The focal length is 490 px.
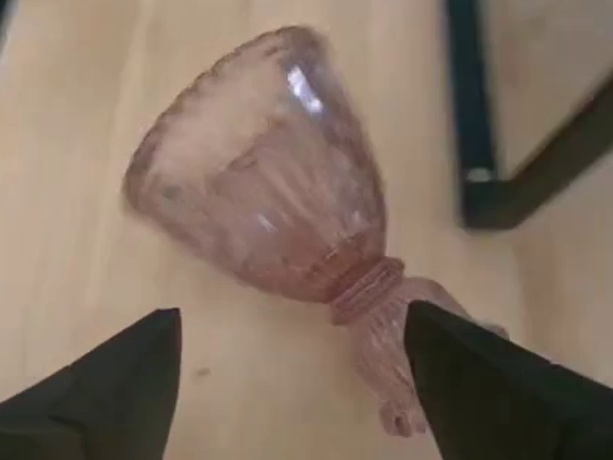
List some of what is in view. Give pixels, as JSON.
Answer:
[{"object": "pink ribbed glass holder", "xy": [266, 171]}]

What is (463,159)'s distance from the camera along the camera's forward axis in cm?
15.9

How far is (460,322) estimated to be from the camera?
3.78 inches

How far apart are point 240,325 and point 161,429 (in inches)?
2.35

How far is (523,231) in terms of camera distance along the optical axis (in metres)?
0.155

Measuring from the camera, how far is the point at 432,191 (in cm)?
15.9

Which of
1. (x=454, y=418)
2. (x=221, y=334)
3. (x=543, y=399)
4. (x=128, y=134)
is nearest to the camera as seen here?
(x=543, y=399)

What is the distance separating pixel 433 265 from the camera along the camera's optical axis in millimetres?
151

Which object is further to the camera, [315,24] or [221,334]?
[315,24]

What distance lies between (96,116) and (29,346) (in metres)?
0.083

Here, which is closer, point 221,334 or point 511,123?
point 221,334

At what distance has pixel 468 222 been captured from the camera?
0.154m

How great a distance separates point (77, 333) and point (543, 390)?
125 mm

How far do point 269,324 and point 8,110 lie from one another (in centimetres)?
12.5

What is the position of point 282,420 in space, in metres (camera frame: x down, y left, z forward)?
(0.053, 0.007, 0.134)

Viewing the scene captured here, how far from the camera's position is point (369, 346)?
13.5cm

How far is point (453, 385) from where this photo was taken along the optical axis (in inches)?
3.47

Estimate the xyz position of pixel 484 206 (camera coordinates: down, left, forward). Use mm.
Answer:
(-7, -52, 149)
